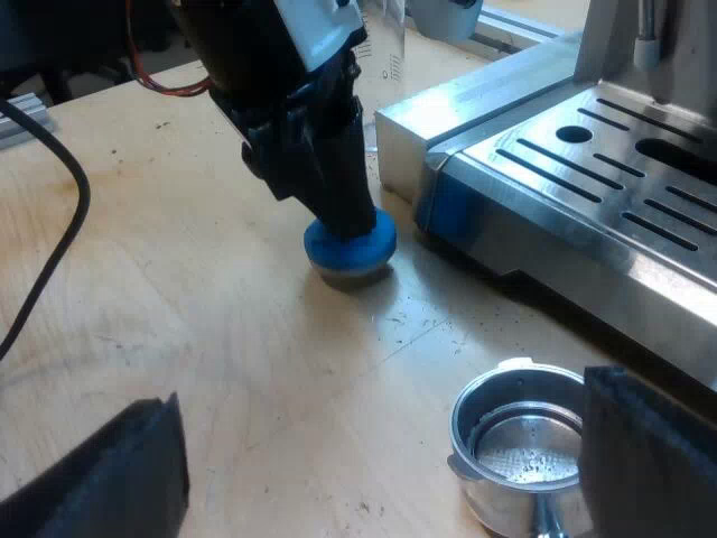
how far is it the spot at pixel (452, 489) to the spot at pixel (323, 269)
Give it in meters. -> 0.139
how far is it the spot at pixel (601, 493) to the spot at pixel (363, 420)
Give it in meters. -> 0.208
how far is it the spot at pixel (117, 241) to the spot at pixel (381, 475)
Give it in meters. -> 0.239
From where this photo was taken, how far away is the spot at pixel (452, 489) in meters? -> 0.275
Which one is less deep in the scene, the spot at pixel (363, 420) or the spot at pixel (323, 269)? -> spot at pixel (363, 420)
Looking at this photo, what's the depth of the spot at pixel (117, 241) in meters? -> 0.425
